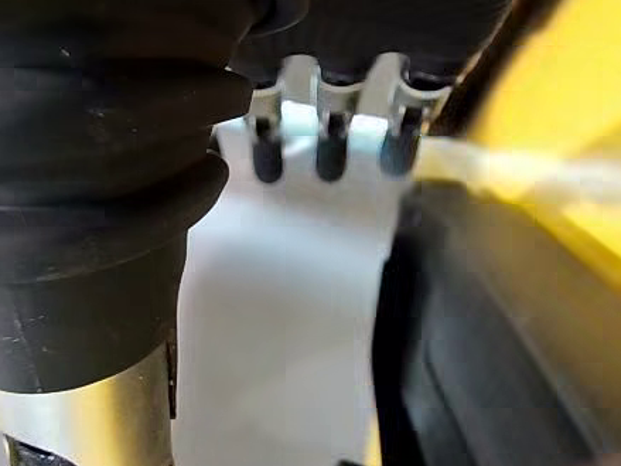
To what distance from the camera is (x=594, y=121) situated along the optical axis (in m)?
0.144

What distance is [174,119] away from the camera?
0.053 m

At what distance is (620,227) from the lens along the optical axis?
0.142m

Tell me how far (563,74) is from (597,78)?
1.4 cm

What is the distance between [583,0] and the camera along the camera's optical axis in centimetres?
13.9

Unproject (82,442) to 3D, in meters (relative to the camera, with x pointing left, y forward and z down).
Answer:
(0.041, 0.075, 0.038)

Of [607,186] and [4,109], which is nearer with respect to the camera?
[4,109]

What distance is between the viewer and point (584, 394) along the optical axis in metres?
0.119

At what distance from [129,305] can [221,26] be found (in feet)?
0.144

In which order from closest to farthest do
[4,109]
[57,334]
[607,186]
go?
[4,109] < [57,334] < [607,186]

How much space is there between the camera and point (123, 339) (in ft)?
0.226

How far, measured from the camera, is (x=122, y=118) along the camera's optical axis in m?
0.048

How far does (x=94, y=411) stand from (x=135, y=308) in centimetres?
2.3

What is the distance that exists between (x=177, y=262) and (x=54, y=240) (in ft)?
0.074

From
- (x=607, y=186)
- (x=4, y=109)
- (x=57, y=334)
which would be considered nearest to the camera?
(x=4, y=109)

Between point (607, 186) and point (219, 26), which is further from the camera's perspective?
point (607, 186)

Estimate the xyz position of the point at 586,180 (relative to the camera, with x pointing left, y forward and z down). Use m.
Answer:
(-0.093, 0.152, -0.018)

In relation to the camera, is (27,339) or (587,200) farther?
(587,200)

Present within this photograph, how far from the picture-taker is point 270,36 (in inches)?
3.43

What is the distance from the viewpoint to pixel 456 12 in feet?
0.243

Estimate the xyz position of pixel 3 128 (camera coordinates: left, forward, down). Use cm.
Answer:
(3.2, 4.2, -1.1)

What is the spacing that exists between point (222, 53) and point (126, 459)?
7.7 cm

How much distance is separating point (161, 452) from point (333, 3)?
0.307ft
